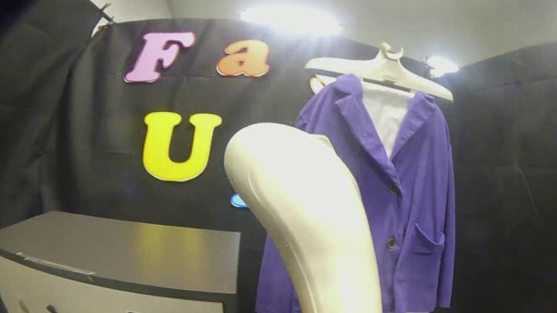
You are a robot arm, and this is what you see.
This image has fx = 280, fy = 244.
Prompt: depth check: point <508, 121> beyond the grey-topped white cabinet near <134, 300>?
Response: Yes

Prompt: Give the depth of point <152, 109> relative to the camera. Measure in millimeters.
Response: Point <152, 109> sits about 769 millimeters away.

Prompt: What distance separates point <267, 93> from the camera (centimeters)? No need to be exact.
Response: Its depth is about 84 centimeters.

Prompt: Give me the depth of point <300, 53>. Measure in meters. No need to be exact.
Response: Roughly 0.88 meters from the viewpoint.

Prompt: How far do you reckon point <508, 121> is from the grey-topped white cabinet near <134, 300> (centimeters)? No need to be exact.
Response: Around 91 centimeters.

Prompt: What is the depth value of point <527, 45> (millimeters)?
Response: 565 millimeters.

